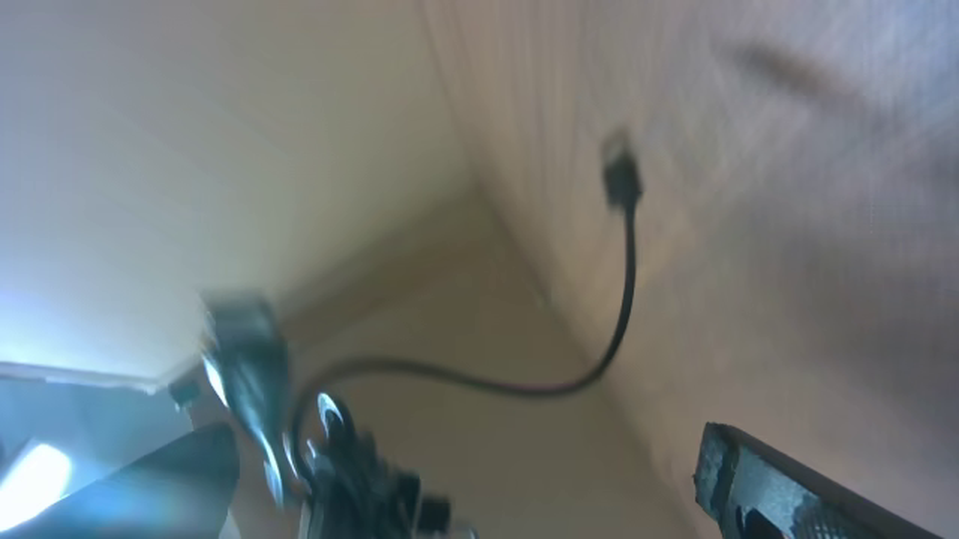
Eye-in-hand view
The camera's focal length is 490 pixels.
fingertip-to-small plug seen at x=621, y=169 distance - 23.7 cm.
